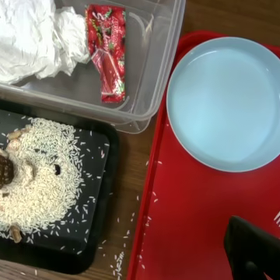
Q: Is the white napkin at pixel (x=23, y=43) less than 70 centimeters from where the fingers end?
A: yes
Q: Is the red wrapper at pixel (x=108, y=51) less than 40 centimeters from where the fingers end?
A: yes
